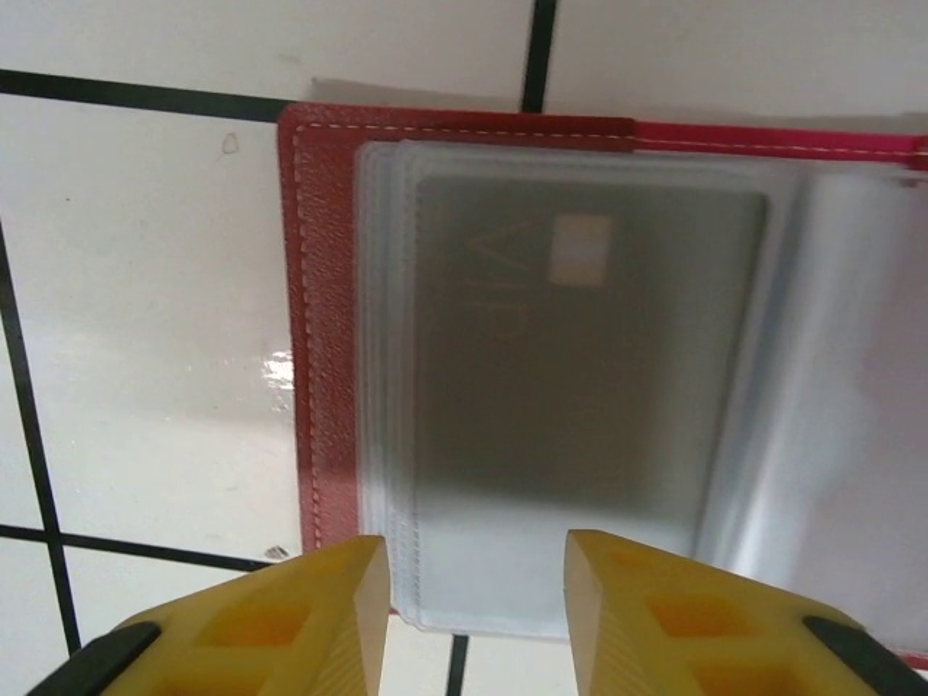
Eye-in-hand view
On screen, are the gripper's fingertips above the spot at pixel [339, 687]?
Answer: Yes.
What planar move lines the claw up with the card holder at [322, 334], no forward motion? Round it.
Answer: 3cm left and 3cm up should do it.
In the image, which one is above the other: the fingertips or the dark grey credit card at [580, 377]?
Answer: In the image, the dark grey credit card at [580, 377] is above the fingertips.
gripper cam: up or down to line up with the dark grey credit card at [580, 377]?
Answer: Shift up.
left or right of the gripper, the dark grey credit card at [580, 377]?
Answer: I'd say right.
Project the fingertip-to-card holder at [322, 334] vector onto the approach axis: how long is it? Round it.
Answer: 3cm in the pointing direction.
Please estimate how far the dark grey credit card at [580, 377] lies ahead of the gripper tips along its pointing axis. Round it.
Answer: Looks like 2cm.
